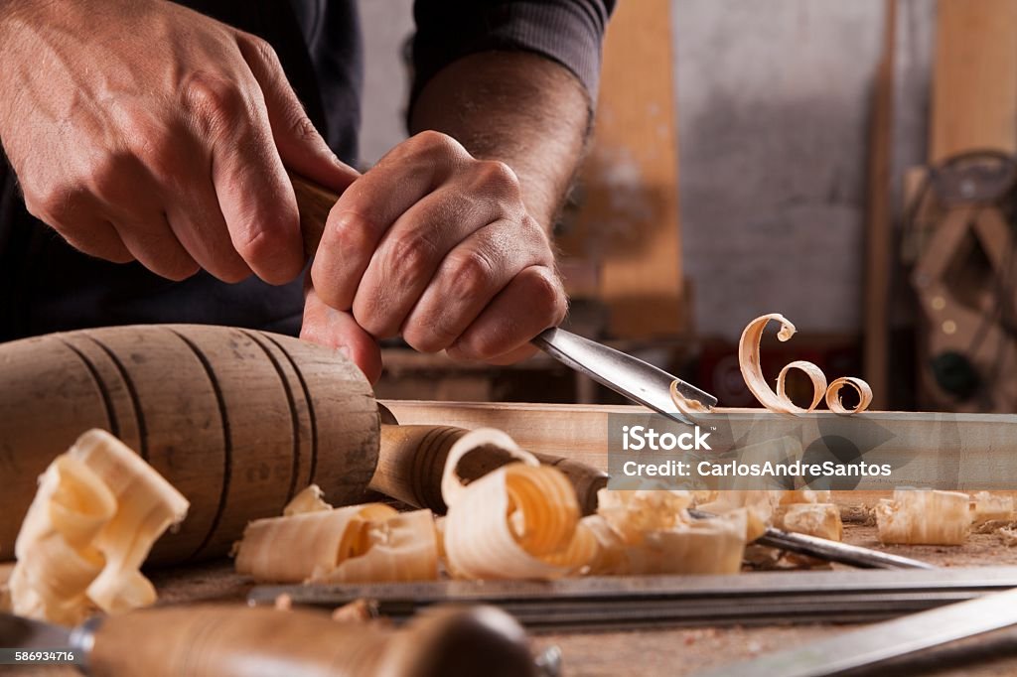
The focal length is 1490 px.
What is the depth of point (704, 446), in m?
0.603
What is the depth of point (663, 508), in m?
0.525
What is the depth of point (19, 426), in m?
0.507
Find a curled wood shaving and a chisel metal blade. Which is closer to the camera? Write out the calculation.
Curled wood shaving: at (341, 546), depth: about 50.5 cm
Chisel metal blade: at (622, 373), depth: about 61.5 cm
Comparison: 50.5 < 61.5
Closer to the camera: curled wood shaving
